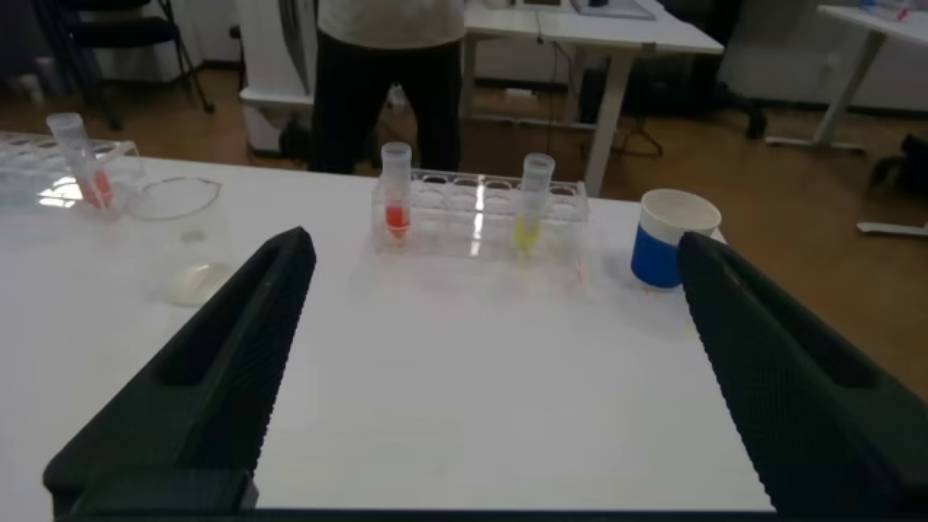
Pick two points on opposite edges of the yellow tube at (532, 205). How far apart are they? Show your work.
Actual size ~ 12.0 cm
Opposite edges: (526, 256), (540, 154)
Apparent size = sqrt((540 - 526)**2 + (256 - 154)**2) = 103 px
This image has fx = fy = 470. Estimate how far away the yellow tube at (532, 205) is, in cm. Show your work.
Distance = focal length * actual size / apparent size = 470 * 12.0 / 103 = 54.8 cm
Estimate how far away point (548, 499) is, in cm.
33.4
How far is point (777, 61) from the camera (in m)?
3.13
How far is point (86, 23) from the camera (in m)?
2.41
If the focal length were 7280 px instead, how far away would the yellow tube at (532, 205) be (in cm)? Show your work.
Distance = focal length * actual size / apparent size = 7280 * 12.0 / 103 = 848.2 cm
